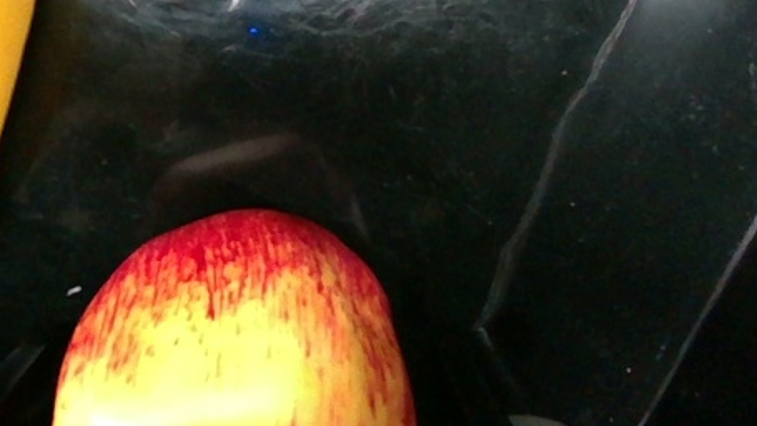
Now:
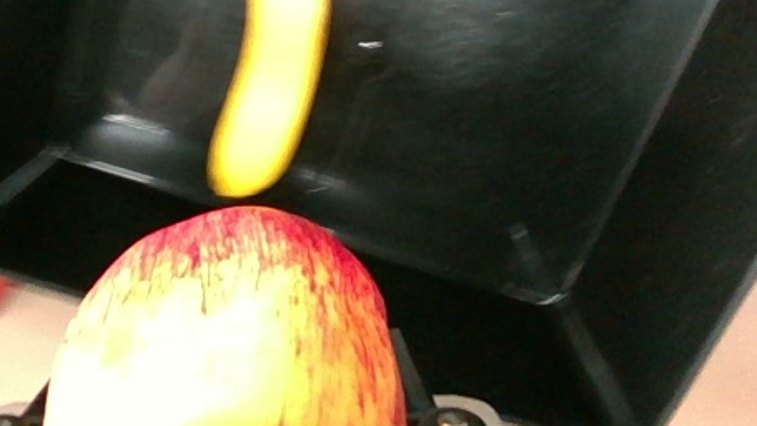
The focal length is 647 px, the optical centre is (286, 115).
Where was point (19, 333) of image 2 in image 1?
out of view
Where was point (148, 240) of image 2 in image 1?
moved
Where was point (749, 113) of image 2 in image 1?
out of view
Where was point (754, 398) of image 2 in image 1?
out of view
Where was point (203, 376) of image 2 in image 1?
moved
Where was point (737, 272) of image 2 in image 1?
out of view
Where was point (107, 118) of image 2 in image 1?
out of view
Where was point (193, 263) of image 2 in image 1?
moved
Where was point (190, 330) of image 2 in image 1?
moved
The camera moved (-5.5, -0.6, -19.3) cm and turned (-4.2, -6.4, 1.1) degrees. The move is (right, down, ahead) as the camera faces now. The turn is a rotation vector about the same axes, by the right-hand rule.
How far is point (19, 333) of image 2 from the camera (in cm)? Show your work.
Same point in image 1: out of view, so can't triangulate
Depth ≈ 40.6 cm
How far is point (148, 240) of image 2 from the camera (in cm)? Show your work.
Same point in image 1: it moved, so can't triangulate
Depth ≈ 13.4 cm
